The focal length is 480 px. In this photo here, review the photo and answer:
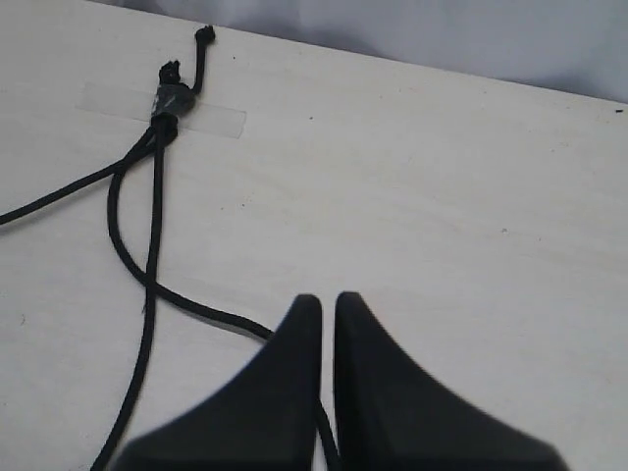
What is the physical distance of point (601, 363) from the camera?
324 millimetres

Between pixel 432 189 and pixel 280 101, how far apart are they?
0.507 feet

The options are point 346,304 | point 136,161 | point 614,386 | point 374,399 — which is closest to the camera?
point 374,399

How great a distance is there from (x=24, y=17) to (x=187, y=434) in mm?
534

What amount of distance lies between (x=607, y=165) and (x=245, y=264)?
0.32 m

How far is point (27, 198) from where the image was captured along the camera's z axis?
363mm

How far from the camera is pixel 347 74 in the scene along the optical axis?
454 mm

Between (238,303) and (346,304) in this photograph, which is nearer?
(346,304)

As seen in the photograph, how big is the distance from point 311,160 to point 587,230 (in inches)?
8.76

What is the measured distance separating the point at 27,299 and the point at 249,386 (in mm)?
309

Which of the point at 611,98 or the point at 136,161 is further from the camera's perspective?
the point at 611,98

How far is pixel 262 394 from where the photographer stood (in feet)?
0.23

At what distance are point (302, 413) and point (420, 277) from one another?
29.6 centimetres

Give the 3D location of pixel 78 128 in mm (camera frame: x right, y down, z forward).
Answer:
(-193, -72, 401)

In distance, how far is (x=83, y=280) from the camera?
0.33 meters

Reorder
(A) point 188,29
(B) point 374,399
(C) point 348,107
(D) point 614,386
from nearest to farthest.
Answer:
(B) point 374,399 → (D) point 614,386 → (C) point 348,107 → (A) point 188,29

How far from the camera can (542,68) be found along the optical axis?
44.8 centimetres

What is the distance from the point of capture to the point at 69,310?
321mm

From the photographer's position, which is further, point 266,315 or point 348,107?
point 348,107

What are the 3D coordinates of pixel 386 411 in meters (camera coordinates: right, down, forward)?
(0.010, 0.026, 0.066)

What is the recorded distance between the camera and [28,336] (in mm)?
311

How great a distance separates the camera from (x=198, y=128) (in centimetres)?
40.9

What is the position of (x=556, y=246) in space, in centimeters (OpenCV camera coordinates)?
(18.5, 2.3, 36.9)
